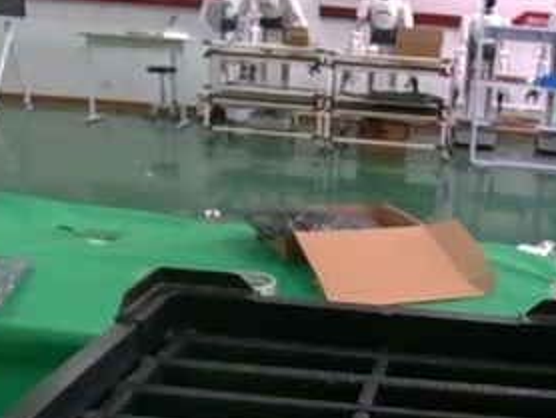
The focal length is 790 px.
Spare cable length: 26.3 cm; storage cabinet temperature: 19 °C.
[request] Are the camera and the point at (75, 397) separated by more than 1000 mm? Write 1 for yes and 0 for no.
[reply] 0
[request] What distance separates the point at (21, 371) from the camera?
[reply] 974 mm
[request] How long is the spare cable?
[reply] The spare cable is 26.3 cm long.
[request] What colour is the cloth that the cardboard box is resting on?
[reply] Bright green.
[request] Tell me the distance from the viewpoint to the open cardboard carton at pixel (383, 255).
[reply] 1205 mm
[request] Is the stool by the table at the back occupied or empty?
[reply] It's empty.
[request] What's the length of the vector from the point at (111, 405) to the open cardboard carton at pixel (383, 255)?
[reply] 794 mm
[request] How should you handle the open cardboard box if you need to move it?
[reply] Support it from underneath and keep it level so that nothing spills out of the open top.
